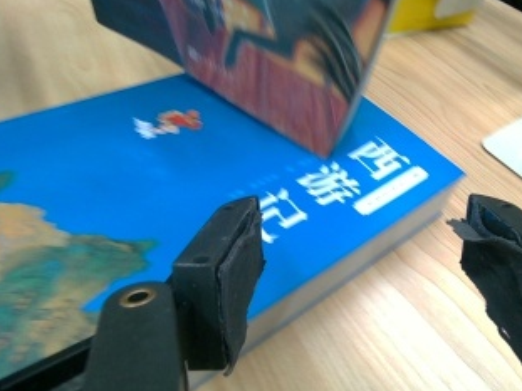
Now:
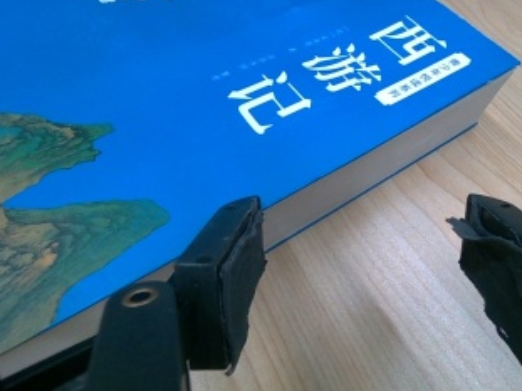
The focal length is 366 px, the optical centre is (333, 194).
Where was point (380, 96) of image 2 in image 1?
[359, 207]
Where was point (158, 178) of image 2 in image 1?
hidden
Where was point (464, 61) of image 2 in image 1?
[422, 174]
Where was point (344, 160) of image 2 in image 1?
[332, 260]
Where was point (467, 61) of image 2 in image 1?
[425, 175]
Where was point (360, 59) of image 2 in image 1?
[342, 175]
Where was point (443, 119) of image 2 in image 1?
[410, 219]
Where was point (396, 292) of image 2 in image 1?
[379, 362]
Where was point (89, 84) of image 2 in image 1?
[140, 208]
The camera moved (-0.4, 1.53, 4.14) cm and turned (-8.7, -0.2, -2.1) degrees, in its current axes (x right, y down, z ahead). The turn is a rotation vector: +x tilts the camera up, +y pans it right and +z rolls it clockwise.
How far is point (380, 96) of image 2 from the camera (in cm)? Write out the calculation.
Match in image 1: (359, 207)
Lens distortion: small
Corrected for the turn = (359, 207) rotated by (8.7, 0.2, 2.1) degrees = (361, 152)
Parallax in y = 152 - 96 = 56 px
Pixels from centre = 152 - 194 = -42 px
Depth = (focal length · move down - pixels from centre · move ahead) / parallax = (366 · 1.53 - (-42) · 4.14) / 56 = (559.98 - (-173.88)) / 56 = 733.86 / 56 = 13.1 cm
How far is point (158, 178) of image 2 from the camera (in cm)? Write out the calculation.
Match in image 1: hidden, so can't triangulate
Depth ≈ 10.6 cm
